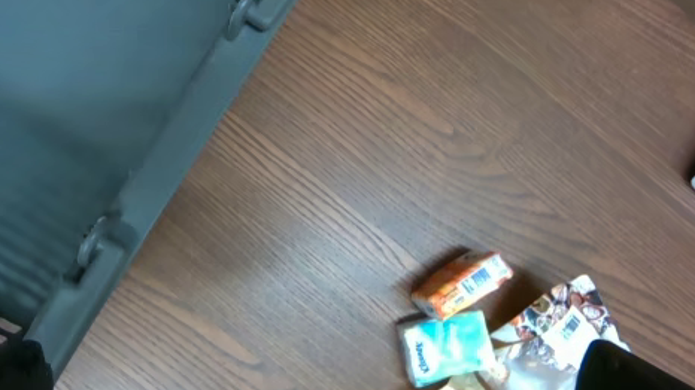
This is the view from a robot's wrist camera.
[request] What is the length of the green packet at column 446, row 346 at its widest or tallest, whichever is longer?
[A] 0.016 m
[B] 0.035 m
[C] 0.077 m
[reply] C
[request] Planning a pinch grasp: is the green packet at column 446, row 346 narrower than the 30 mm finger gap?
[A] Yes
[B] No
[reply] B
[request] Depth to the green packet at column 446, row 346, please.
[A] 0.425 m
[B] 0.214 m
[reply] A
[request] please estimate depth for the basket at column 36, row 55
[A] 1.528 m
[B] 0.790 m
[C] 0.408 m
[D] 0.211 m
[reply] C
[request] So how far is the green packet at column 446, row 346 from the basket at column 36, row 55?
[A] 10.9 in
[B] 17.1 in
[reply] B
